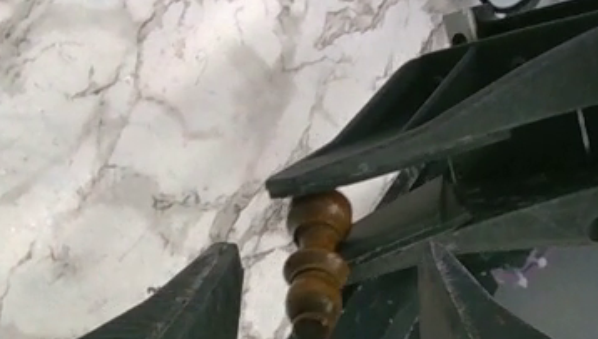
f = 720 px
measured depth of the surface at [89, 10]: 37.3 cm.
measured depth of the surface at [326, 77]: 47.9 cm.
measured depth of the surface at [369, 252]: 18.3 cm.
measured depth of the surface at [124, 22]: 38.6 cm.
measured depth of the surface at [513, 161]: 20.9 cm.
